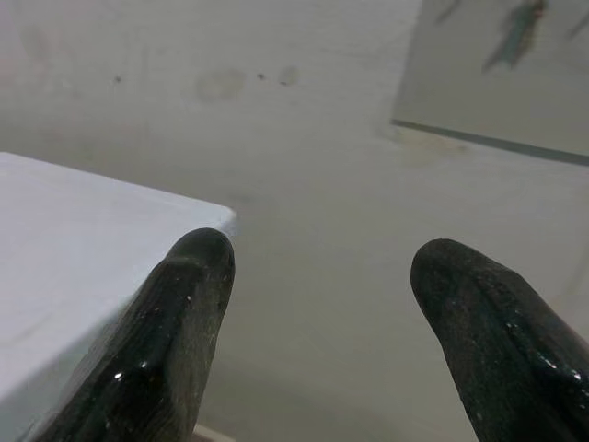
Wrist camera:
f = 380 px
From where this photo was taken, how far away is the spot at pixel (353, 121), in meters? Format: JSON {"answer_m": 0.478}
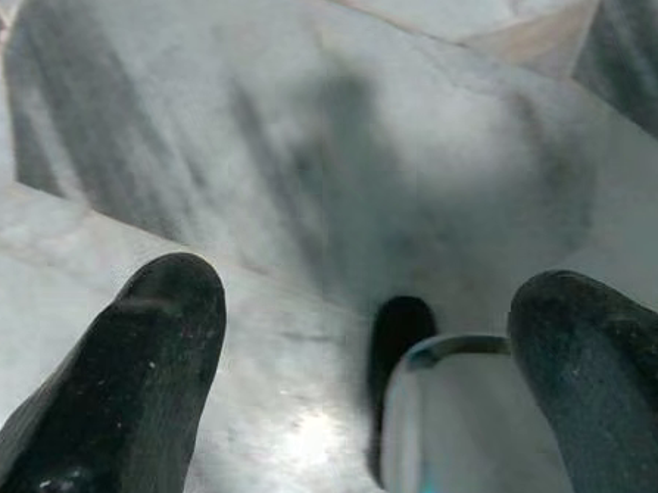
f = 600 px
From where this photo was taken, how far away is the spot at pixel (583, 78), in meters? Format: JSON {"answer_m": 0.660}
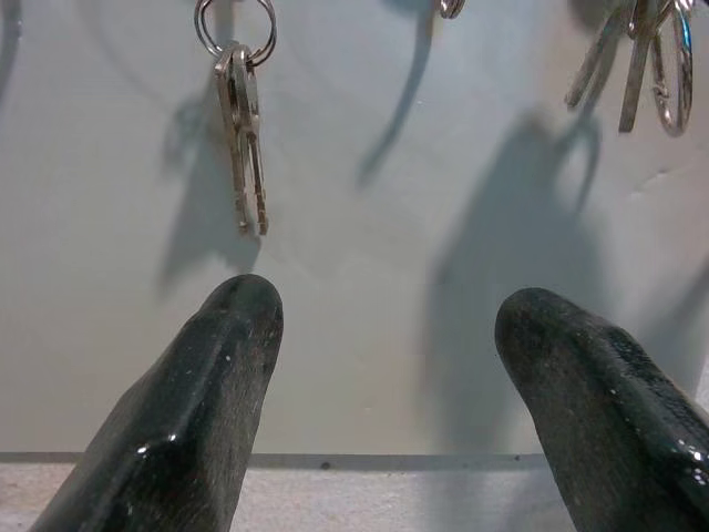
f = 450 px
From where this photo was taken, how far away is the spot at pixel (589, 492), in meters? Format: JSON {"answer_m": 0.069}
